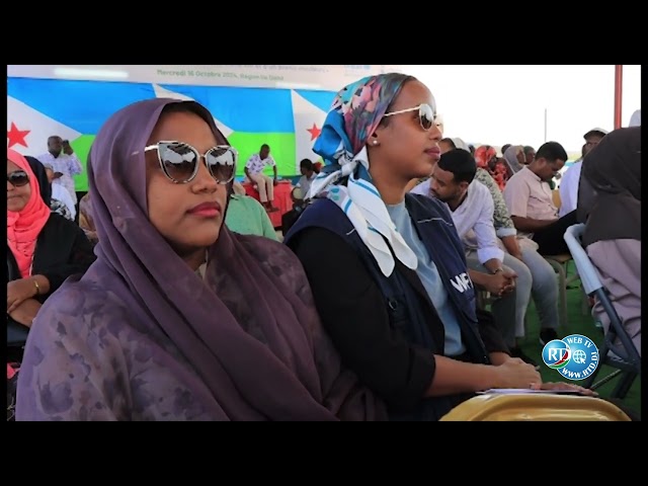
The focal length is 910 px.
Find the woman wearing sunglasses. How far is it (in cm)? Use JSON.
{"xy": [180, 296], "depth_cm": 160.5}
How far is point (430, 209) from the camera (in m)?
2.095
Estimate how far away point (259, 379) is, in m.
1.640
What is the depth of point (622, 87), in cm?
192.8
